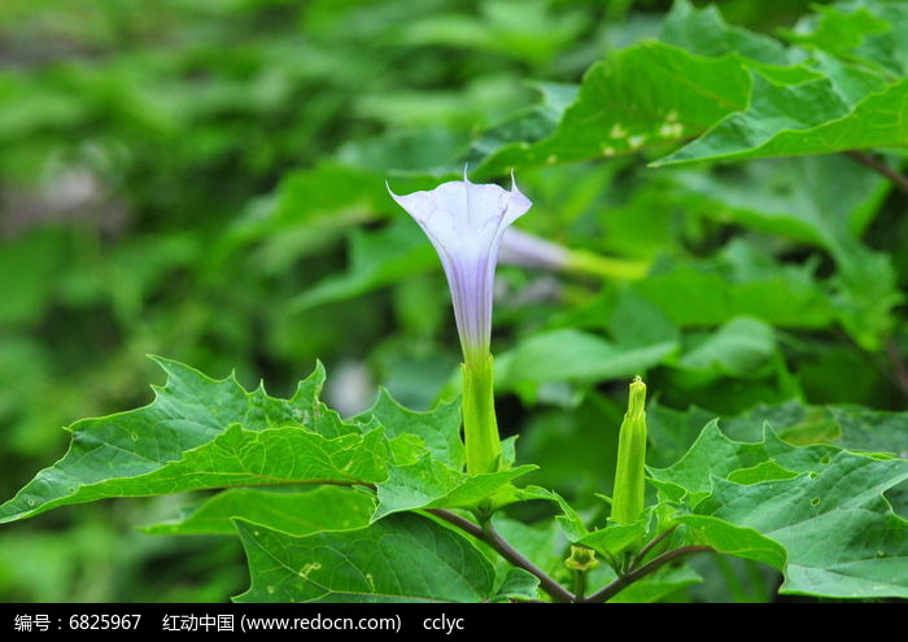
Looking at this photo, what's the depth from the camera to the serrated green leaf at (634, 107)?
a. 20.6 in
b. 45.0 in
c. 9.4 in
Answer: a.
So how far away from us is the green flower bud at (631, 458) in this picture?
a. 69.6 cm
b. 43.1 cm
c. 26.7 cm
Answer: b.
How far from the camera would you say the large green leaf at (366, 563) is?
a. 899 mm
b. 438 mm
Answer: b.
